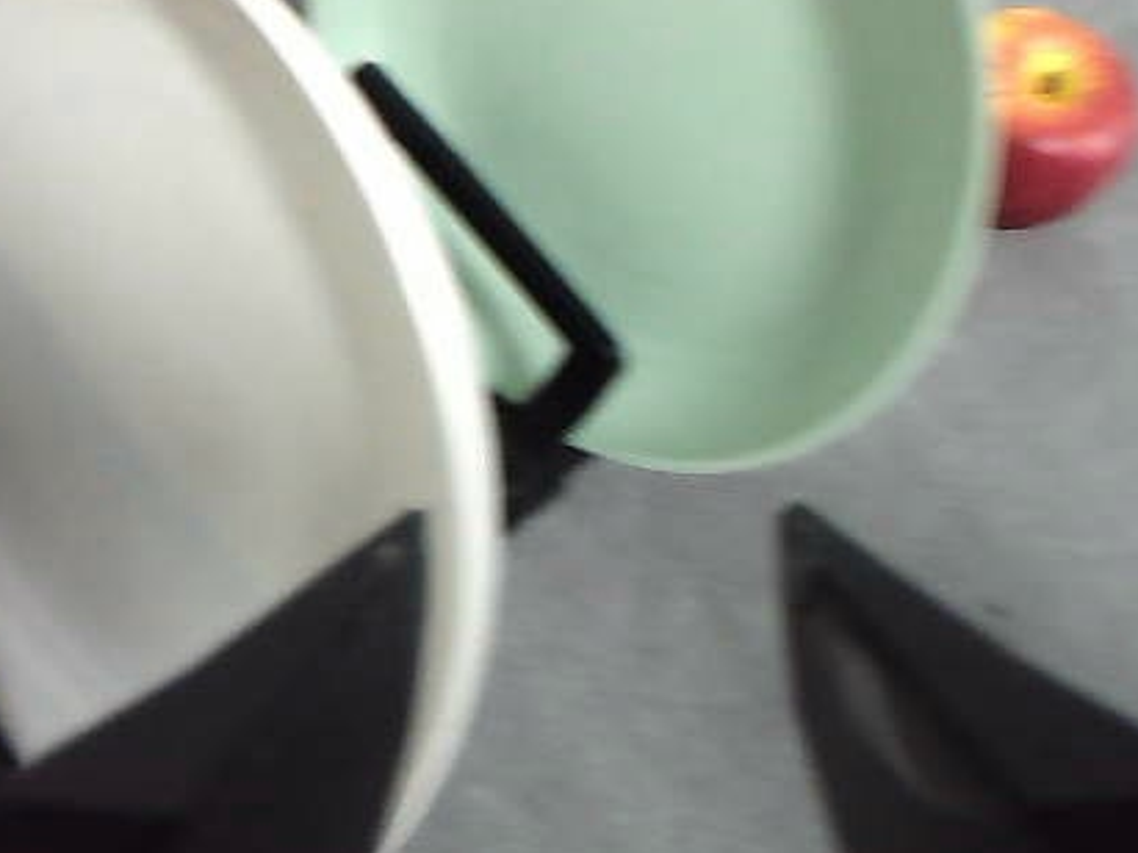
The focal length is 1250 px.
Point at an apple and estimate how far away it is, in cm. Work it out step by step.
Pixel: (1061, 117)
Endpoints: (1062, 16), (1072, 212)
Size in the image = √((1072 − 1062)² + (212 − 16)²) = 196 px
Physical size ≈ 6.9 cm
Distance from the camera = focal length × physical size ÷ size in the image = 1250 × 6.9 ÷ 196 = 44.0 cm
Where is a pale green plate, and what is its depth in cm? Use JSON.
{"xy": [657, 45], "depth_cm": 31.8}
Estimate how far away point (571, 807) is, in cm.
33.5
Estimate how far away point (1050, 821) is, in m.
0.07
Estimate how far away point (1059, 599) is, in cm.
40.6
